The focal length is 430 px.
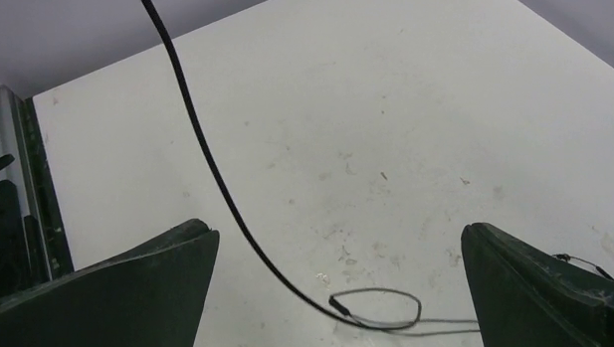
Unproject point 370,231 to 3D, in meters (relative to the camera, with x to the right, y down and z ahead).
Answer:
(0.069, 0.062, 0.460)

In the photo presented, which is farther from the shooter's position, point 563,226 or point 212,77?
point 212,77

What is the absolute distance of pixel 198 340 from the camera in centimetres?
42.3

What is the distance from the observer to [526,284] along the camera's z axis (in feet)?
0.307

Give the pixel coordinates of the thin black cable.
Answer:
(195, 129)

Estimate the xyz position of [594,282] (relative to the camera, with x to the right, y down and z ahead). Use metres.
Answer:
(0.061, 0.023, 0.086)

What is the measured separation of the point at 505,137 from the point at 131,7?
1.860 ft

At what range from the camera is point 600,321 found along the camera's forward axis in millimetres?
66

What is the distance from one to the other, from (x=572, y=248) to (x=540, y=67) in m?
0.266

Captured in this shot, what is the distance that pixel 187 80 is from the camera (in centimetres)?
63.5

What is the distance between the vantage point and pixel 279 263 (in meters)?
0.455

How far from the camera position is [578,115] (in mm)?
505

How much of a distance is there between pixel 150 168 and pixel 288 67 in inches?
9.11

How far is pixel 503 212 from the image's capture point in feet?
1.474

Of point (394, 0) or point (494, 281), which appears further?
point (394, 0)

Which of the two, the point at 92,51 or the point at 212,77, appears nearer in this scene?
the point at 212,77

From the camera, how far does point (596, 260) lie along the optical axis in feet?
1.330

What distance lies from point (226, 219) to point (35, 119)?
13.38 inches
